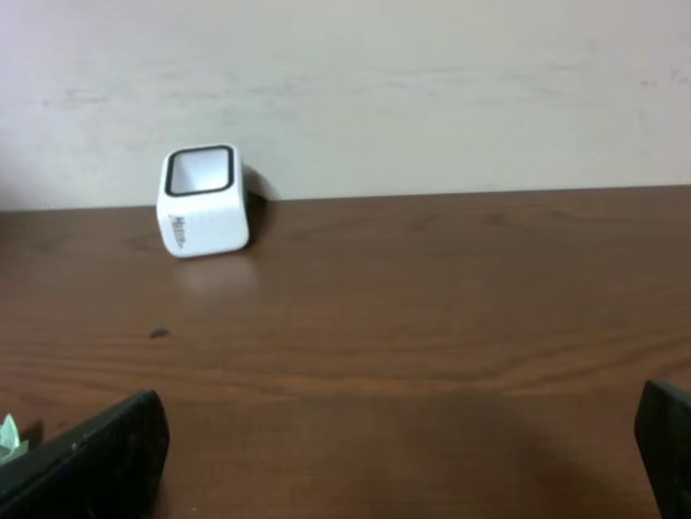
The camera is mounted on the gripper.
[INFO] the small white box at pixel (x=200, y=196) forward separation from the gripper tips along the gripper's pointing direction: 38.0 centimeters
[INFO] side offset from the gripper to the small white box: left: 19.7 centimeters
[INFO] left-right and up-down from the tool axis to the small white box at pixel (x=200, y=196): left: 19.7 centimeters / down: 6.8 centimeters
